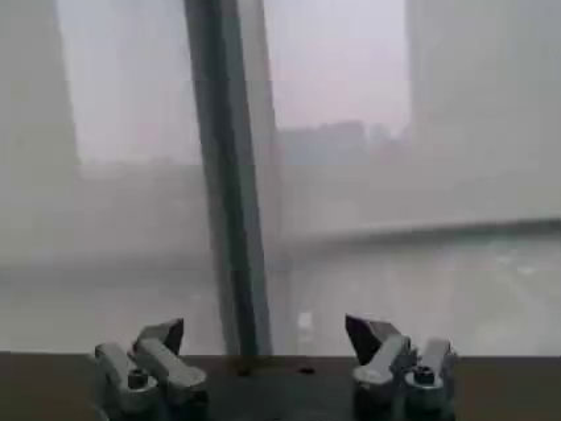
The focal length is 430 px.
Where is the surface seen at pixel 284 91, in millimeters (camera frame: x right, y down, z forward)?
(6, -216, 795)

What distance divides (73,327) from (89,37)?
603 mm

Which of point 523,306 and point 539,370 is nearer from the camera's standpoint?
point 539,370

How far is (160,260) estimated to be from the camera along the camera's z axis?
0.861m

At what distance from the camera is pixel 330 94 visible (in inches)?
30.80

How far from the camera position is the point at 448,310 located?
0.800 m

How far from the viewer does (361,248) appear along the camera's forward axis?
31.98 inches

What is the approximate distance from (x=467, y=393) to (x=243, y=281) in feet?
1.472

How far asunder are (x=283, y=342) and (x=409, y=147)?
44.3 cm

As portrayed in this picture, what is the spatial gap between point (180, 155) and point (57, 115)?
0.272 metres

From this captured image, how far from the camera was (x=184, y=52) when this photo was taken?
2.651ft

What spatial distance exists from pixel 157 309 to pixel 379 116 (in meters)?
0.573

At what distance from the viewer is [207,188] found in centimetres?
83.6

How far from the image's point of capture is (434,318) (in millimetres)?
807

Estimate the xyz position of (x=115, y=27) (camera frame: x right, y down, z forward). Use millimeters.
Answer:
(-318, -352, 811)

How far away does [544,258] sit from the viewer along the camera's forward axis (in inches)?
29.92

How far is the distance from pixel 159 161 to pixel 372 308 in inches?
19.68

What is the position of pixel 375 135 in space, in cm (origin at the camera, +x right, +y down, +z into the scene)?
(16.6, -13.2, 78.0)

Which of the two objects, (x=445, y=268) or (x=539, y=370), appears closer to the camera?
(x=539, y=370)

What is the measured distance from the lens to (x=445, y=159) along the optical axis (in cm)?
76.6

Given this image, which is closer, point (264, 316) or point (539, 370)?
point (539, 370)
